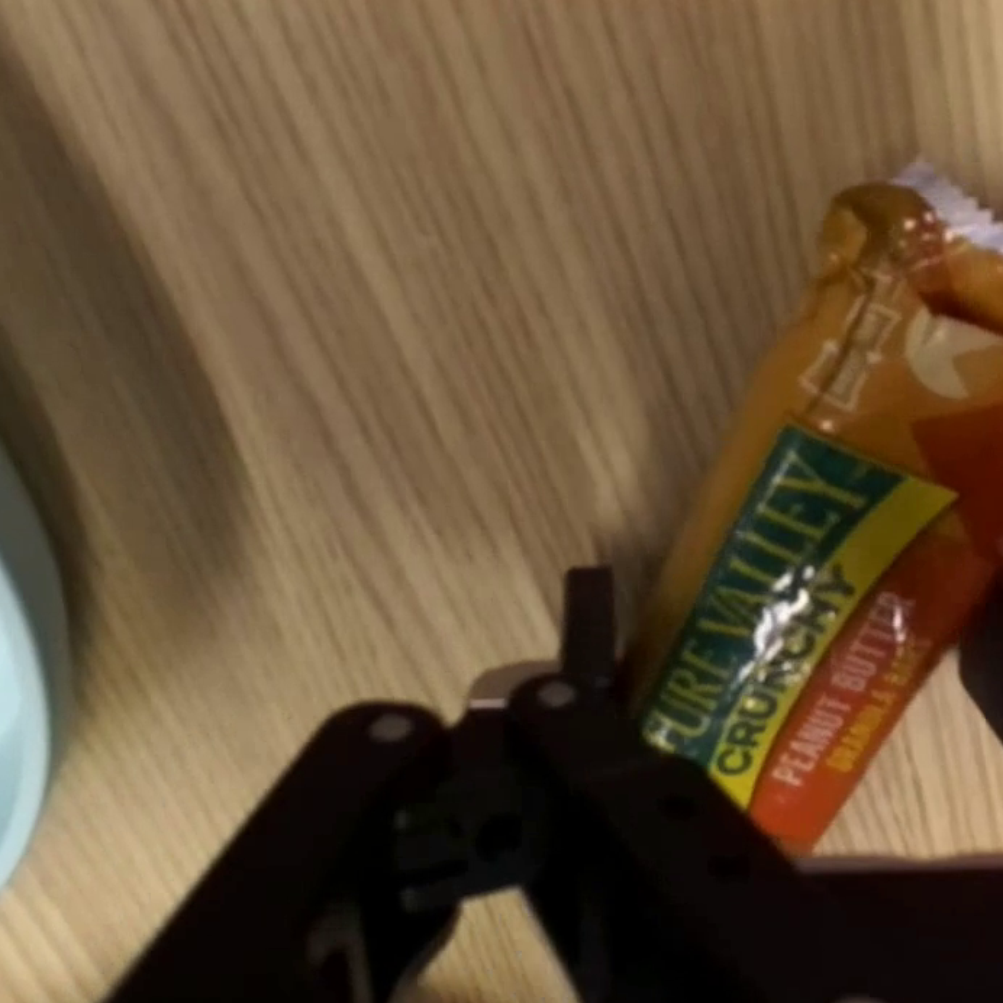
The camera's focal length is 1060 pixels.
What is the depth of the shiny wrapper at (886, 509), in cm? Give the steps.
Real size ≈ 4.2 cm
Opposite edges: (739, 409), (993, 582)
Size in pixels = √((993 - 739)² + (582 - 409)²) = 307 px
Distance = focal length · real size / size in pixels = 1060 · 4.2 / 307 = 14.5 cm
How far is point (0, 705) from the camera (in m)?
0.181
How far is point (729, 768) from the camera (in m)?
0.149
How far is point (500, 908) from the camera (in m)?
0.197
